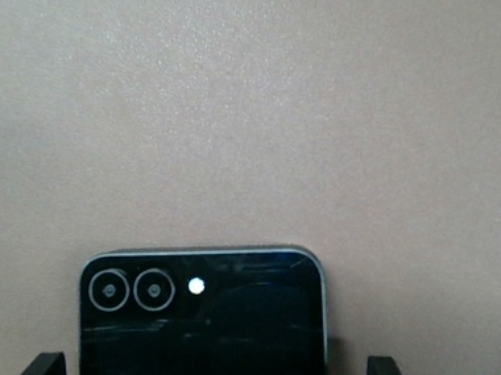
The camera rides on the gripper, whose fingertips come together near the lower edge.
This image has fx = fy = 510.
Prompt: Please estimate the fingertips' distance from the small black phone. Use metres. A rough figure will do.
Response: ~0.02 m

